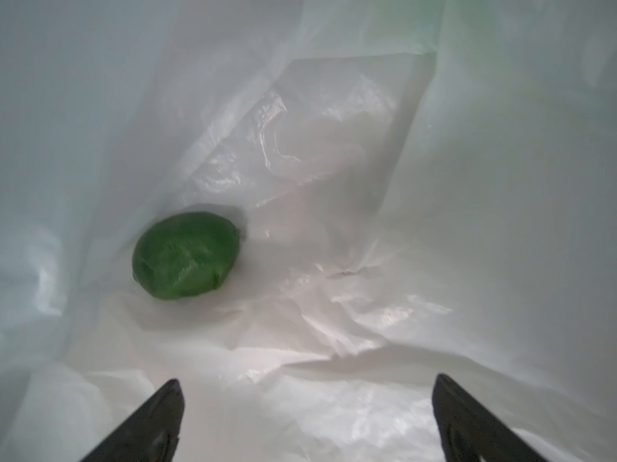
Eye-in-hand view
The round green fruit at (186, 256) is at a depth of 20.3 cm.
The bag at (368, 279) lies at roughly 20.6 cm from the camera.
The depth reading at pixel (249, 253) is 23.6 cm.
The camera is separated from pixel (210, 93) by 25.9 cm.
